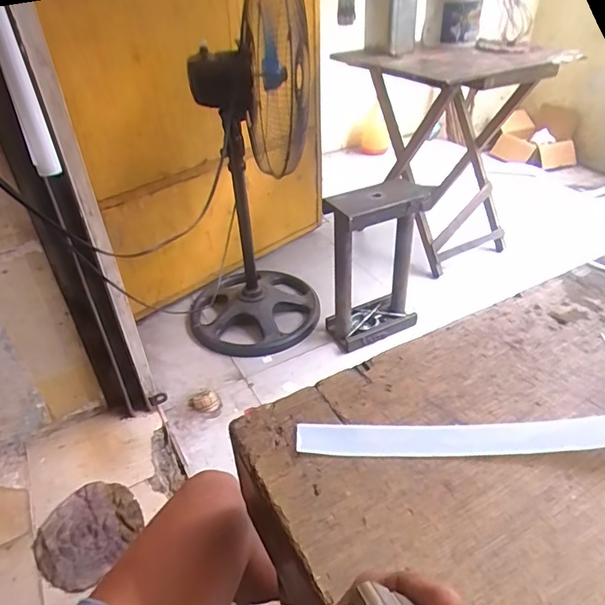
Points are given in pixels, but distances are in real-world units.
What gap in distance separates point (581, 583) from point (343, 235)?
98.6 centimetres

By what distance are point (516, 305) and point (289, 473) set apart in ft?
1.06

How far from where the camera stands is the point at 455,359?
48.3cm

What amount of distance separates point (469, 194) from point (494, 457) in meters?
1.70

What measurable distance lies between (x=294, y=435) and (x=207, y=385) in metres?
1.02

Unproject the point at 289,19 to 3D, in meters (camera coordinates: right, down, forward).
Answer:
(-0.025, -0.564, 0.964)

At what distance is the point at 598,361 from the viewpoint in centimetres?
47.2

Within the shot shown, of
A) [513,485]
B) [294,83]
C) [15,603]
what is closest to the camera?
[513,485]

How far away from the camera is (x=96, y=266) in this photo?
0.88 meters

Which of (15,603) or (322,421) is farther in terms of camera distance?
(15,603)

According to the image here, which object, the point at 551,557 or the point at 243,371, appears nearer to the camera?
the point at 551,557

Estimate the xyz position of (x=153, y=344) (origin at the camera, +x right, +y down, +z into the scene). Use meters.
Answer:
(-0.475, 0.135, 1.545)

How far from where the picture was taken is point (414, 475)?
1.262 ft

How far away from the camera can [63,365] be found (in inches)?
39.58

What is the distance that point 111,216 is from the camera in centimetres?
140.6

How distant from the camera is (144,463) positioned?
3.292 ft

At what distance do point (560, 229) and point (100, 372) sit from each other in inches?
68.92

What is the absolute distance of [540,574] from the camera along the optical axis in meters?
0.32

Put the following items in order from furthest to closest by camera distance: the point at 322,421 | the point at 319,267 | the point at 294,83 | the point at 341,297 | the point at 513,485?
the point at 319,267 > the point at 341,297 > the point at 294,83 > the point at 322,421 > the point at 513,485

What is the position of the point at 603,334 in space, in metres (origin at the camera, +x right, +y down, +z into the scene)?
(0.311, 0.033, 0.501)

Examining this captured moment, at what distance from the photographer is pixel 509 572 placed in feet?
1.06

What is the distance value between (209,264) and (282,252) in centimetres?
33.4

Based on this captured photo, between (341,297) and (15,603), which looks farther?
(341,297)
